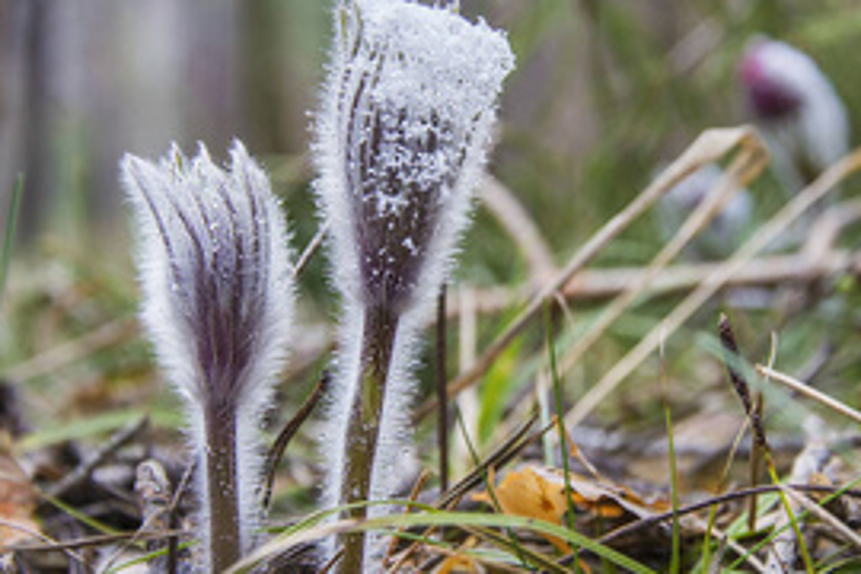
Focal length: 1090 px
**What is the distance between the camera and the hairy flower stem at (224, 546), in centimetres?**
14.8 centimetres

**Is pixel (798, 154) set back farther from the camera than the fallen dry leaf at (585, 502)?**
yep

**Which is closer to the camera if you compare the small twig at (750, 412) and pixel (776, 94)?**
the small twig at (750, 412)

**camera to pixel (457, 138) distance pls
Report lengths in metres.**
0.147 metres

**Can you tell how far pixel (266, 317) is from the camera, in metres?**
0.148 metres

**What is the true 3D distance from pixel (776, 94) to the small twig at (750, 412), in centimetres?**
27.4 centimetres

